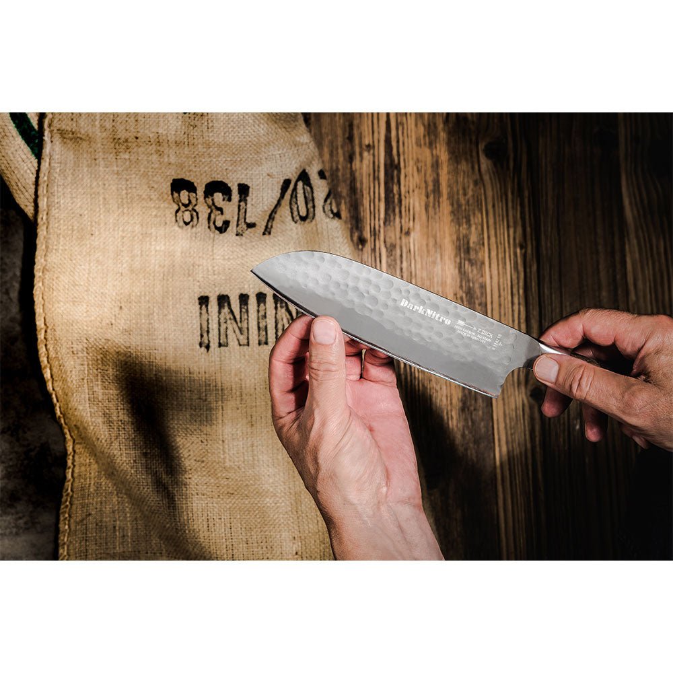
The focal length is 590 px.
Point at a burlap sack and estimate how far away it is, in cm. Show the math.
Pixel: (173, 329)
Endpoints: (169, 117), (180, 558)
Size in the image = √((180 − 169)² + (558 − 117)²) = 441 px
Real size ≈ 32.2 cm
Distance from the camera = focal length × real size ÷ size in the image = 590 × 32.2 ÷ 441 = 43.1 cm
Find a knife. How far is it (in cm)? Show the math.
Pixel: (402, 317)
Endpoints: (260, 264), (583, 358)
Size in the image = √((583 − 260)² + (358 − 264)²) = 336 px
Real size ≈ 21.0 cm
Distance from the camera = focal length × real size ÷ size in the image = 590 × 21.0 ÷ 336 = 36.9 cm
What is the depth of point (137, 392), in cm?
43.4
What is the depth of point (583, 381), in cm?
37.6
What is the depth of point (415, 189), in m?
0.452
